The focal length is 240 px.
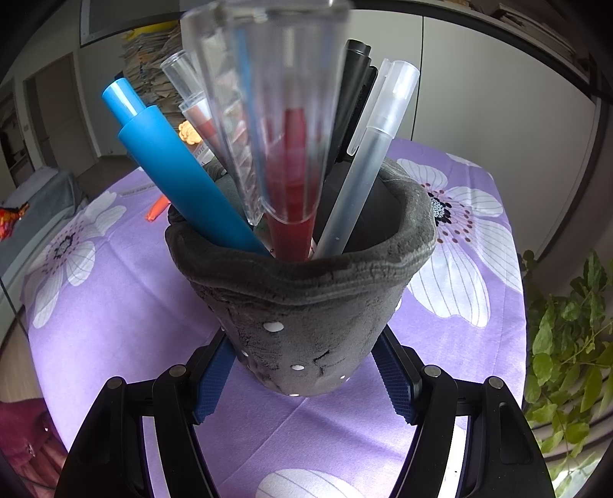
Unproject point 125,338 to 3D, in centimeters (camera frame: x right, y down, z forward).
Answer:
(-13.0, 5.6, 13.0)

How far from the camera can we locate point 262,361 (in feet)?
0.252

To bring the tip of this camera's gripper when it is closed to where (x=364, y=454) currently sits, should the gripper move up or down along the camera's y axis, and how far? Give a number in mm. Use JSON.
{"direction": "down", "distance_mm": 59}

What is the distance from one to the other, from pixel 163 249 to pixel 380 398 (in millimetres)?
206

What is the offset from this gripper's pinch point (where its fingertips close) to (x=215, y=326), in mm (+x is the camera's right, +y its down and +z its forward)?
(-57, 4, 10)

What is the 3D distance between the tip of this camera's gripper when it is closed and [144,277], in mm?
144

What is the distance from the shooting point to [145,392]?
0.203 feet

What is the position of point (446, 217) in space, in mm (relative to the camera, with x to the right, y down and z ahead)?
(147, -47, 211)

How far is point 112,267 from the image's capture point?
0.176m

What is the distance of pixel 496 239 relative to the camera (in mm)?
186

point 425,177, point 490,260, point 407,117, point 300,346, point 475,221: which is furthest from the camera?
point 407,117

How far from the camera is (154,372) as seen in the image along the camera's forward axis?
0.115 meters

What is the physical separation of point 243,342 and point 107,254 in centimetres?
22.7

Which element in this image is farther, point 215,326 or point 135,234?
point 135,234

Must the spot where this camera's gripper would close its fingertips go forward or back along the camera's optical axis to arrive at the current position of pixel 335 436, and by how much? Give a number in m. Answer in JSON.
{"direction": "back", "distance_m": 0.035}

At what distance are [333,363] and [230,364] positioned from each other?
0.162 feet

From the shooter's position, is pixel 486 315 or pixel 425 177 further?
pixel 425 177

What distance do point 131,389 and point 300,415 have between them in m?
0.081

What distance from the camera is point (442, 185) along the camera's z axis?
0.254m

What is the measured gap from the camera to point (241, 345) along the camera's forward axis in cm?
7.4

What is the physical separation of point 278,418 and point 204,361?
5.4cm

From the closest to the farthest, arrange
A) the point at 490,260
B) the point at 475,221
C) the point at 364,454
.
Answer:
the point at 364,454
the point at 490,260
the point at 475,221

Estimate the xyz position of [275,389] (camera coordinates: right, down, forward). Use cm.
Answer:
(-1.4, 6.3, 10.5)

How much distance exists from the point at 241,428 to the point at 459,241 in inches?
8.87

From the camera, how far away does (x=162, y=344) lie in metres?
0.129

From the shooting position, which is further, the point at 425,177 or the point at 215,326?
the point at 425,177

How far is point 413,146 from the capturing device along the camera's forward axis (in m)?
0.343
